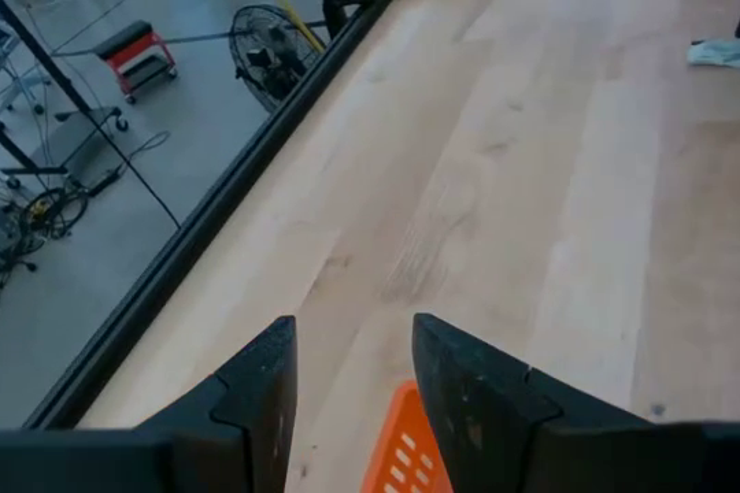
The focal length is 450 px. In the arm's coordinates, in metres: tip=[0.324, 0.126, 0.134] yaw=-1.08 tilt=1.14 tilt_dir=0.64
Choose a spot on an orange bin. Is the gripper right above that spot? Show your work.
Orange bin: at (406, 467)
Spot straight below the gripper: (415, 470)
Gap right in the picture ~ -0.004 m
Gap up in the picture ~ 0.001 m
Picture right, in the arm's axes = (cos(yaw), sin(yaw)) = (cos(-1.08), sin(-1.08)) = (0.471, -0.882)
Picture up, in the arm's axes = (-sin(yaw), cos(yaw)) = (0.882, 0.471)
Move = gap right * picture right + gap up * picture up = -0.004 * (0.471, -0.882) + 0.001 * (0.882, 0.471) = (-0.001, 0.004) m
Goal = tip + move = (0.324, 0.126) + (-0.001, 0.004) = (0.323, 0.130) m
Distance to move = sqrt((-0.001)**2 + 0.004**2) = 0.004 m
Lined up (within 0.02 m)? 0.004 < 0.02, so yes
